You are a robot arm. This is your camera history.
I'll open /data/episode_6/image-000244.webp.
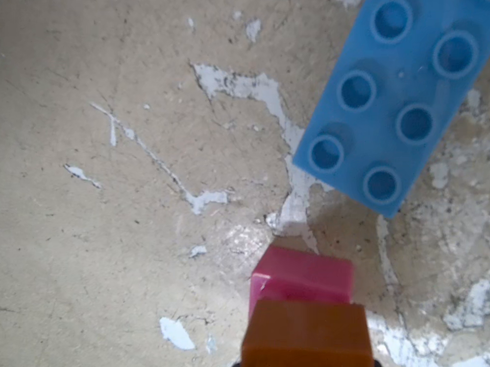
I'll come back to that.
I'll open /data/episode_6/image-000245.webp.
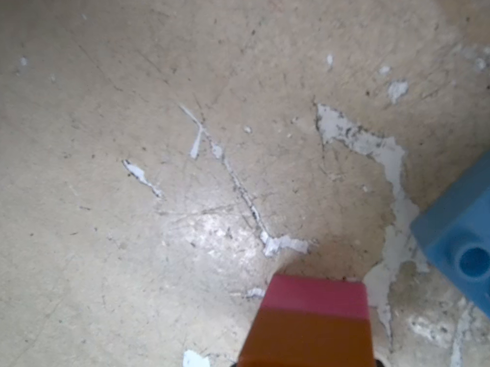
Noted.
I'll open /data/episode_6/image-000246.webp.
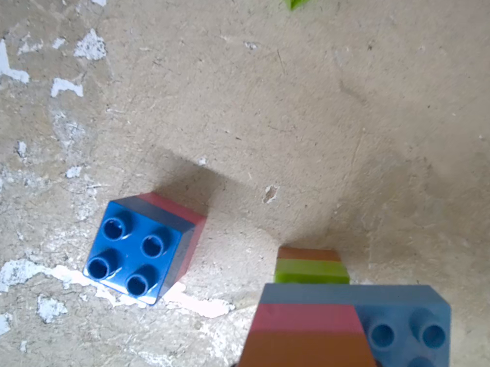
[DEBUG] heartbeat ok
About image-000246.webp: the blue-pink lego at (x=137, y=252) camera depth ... 14 cm
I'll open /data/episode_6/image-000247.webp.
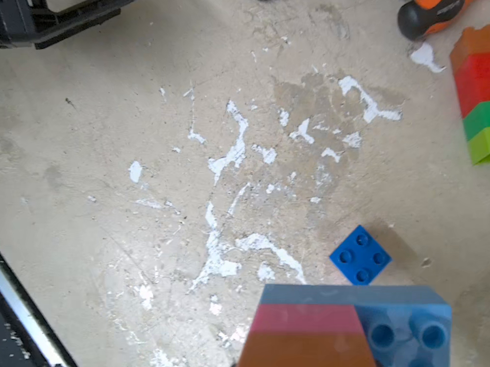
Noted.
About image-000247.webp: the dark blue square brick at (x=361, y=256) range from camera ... 22 cm
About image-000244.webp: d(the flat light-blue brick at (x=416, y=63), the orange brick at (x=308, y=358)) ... 7 cm
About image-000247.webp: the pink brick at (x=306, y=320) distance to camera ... 9 cm
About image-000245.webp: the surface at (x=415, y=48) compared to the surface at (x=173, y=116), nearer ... the surface at (x=415, y=48)
